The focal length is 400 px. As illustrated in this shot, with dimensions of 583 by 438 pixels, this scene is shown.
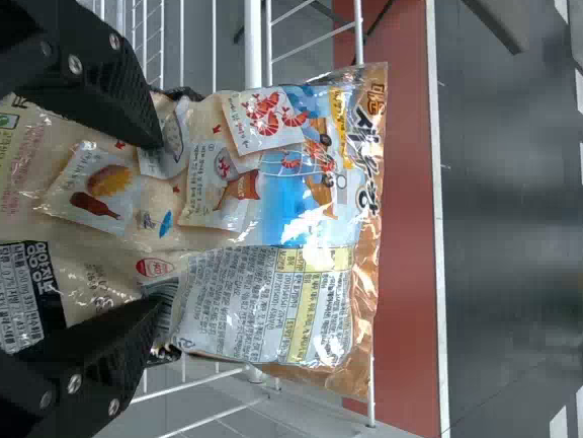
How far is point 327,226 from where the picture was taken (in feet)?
0.419

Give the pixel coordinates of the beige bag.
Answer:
(283, 304)

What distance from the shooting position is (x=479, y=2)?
104.6 centimetres

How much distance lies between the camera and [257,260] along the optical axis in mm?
129

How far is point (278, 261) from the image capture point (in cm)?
12.7

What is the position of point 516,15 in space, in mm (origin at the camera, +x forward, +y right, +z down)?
(1228, 712, -645)

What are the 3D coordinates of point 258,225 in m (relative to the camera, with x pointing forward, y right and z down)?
(0.125, -0.010, 0.002)

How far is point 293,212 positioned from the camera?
0.124 m

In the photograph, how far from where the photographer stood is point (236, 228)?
0.412 ft

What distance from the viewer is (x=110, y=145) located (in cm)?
14.9

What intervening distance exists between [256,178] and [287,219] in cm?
1.6

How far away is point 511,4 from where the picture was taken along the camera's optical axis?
1193 millimetres
